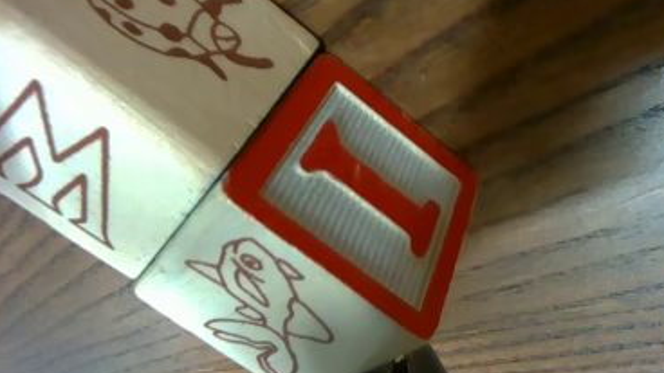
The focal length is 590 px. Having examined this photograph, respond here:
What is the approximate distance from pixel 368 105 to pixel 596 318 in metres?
0.06

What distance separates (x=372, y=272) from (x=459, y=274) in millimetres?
39

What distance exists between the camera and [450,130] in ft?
0.27

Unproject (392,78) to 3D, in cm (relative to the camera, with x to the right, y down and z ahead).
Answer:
(0.9, -1.5, 8.0)

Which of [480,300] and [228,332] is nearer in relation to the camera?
[228,332]

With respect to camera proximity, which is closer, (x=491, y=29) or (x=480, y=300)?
(x=491, y=29)

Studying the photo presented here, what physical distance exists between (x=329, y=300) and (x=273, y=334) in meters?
0.01

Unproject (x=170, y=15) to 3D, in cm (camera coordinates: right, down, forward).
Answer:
(-1.8, -1.9, 6.7)

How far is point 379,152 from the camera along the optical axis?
76mm

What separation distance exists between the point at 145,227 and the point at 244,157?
1.4 cm

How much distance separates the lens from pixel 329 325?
0.07 metres

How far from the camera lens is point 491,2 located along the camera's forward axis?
2.67 inches

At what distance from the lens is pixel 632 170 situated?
2.97 inches

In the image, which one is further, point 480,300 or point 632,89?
point 480,300

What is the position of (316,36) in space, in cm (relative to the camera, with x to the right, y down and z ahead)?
(-0.2, -2.1, 8.1)

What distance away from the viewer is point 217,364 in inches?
6.27

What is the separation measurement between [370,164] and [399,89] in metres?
0.01

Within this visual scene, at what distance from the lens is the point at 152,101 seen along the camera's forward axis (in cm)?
6.0

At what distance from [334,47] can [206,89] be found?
0.074ft

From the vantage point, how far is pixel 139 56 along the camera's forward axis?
6.2cm

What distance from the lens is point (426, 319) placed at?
0.07 metres
